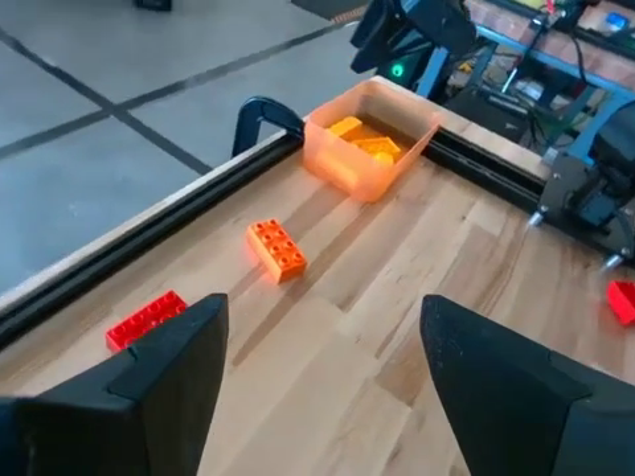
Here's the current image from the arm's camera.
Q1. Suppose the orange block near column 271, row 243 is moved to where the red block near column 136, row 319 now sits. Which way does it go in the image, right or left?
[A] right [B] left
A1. B

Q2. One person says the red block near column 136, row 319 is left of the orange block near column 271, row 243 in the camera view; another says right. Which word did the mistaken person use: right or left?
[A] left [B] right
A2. B

